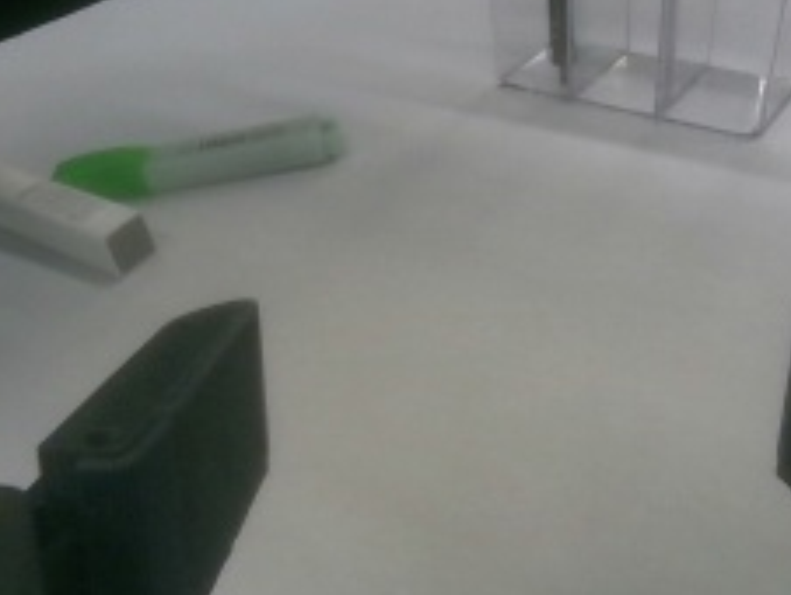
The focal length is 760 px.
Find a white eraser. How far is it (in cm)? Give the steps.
Location: (82, 225)
Opposite edges: (42, 242), (64, 187)
Size in pixels = sqrt((64 - 42)**2 + (242 - 187)**2) = 59 px
True size ~ 2.2 cm
Distance from the camera = focal length * true size / size in pixels = 760 * 2.2 / 59 = 28.3 cm
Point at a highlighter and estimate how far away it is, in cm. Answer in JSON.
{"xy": [124, 173], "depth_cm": 31.6}
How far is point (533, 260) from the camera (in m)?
0.26
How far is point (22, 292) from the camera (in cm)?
27.6
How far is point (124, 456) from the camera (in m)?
0.07
